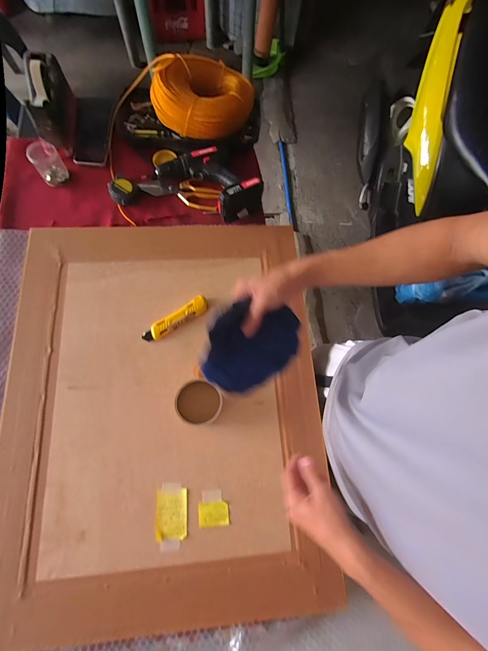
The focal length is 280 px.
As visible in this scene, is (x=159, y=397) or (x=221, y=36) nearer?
(x=159, y=397)

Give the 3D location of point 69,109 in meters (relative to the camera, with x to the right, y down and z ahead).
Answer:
(-0.437, -0.537, 0.702)

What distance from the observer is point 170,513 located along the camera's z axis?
0.47 meters

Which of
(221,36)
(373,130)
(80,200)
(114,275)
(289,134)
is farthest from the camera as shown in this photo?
(221,36)

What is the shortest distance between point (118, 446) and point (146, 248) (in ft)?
1.33

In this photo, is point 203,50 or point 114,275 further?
point 203,50

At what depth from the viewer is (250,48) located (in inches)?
75.45

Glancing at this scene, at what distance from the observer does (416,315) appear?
1.09 meters

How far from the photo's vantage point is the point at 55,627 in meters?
0.40

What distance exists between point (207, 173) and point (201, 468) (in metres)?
0.65

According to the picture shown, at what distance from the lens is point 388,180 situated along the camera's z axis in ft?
3.88

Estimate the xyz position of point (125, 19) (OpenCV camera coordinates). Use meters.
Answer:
(-0.697, -1.783, 1.667)

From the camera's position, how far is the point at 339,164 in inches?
71.45

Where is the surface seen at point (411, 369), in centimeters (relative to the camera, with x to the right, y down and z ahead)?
(16.9, 4.6, 28.3)

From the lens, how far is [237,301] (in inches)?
15.81

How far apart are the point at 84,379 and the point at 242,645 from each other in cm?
52.0

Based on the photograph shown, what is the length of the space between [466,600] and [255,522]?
1.079 feet

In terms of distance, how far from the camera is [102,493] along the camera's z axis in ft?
1.53

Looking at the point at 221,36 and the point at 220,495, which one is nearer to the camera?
the point at 220,495

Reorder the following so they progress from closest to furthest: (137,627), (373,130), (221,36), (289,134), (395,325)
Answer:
(137,627) < (395,325) < (373,130) < (289,134) < (221,36)

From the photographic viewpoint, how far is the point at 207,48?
2084 millimetres

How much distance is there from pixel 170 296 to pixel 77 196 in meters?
0.36

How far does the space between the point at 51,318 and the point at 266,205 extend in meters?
1.38
